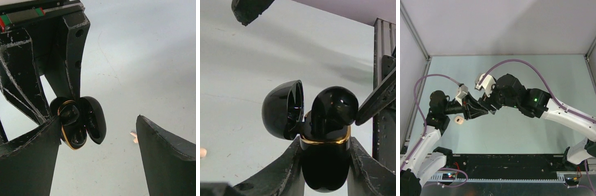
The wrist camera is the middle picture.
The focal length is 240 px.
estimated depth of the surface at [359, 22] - 81.7cm
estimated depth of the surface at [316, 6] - 82.0cm
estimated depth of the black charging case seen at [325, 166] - 10.0cm
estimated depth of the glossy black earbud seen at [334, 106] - 9.2cm
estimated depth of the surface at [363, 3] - 77.3cm
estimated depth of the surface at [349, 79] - 56.9cm
